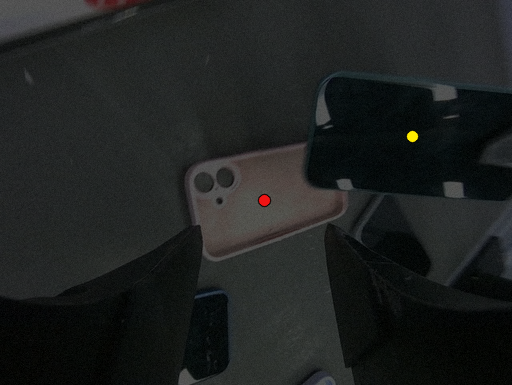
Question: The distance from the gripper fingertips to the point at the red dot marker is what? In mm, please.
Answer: Estimated at 120 millimetres.

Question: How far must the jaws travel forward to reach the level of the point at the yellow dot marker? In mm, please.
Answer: Roughly 62 millimetres.

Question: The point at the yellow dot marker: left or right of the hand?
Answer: My answer: right.

